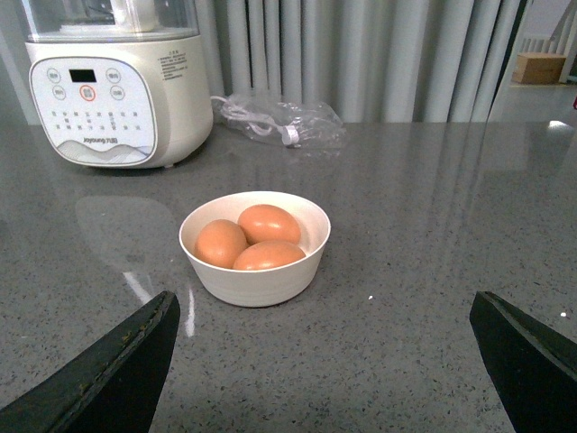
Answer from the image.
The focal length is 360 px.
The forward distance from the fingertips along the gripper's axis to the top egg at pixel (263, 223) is 183 millimetres.
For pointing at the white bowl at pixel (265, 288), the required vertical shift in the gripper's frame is down.
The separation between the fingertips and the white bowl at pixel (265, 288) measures 153 millimetres.
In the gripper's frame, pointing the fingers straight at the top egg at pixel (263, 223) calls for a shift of 30 millimetres left and 82 millimetres down.
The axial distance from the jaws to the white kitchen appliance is 356 millimetres.
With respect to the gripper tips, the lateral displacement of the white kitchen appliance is 204 millimetres left.
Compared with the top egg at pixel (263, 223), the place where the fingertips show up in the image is lower.
